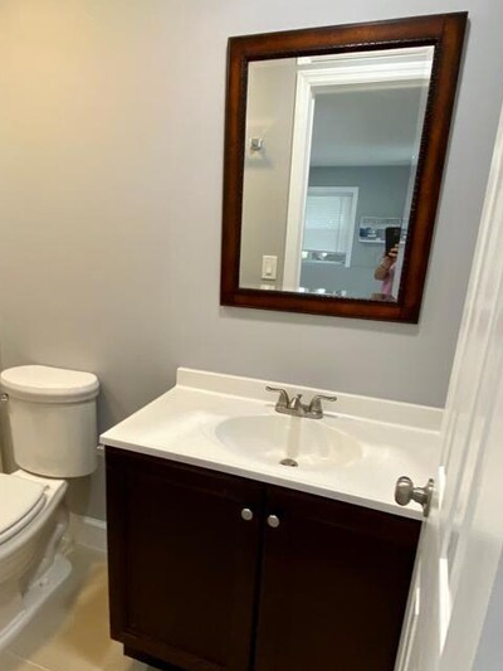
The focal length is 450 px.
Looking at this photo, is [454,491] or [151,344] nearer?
[454,491]

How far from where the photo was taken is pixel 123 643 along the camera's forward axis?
1.37 m

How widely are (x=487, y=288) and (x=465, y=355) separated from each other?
161 millimetres

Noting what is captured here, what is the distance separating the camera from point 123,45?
4.72 ft

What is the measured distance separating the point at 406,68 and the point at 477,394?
1031 mm

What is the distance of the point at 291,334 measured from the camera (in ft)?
4.82

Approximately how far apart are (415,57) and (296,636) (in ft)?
4.99

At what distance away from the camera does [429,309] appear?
4.37ft

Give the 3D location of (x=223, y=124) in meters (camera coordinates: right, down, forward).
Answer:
(-0.09, -0.63, 1.40)

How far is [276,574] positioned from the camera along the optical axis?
112cm

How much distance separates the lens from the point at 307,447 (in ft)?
4.55

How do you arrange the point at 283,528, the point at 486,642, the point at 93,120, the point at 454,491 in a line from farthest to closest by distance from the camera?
the point at 93,120
the point at 283,528
the point at 454,491
the point at 486,642

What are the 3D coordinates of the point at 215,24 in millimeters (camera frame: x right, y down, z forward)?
(-109, -895, 1351)

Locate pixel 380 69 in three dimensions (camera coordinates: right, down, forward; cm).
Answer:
(34, -70, 126)

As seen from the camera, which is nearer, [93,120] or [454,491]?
[454,491]

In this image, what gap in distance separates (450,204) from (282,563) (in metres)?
1.03

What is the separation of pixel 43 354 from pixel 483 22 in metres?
1.75

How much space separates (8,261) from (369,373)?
1408 mm

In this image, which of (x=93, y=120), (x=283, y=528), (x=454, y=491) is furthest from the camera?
(x=93, y=120)

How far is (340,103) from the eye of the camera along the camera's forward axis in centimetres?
130

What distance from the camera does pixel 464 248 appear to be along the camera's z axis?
127 cm

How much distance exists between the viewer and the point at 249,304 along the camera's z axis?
4.85ft
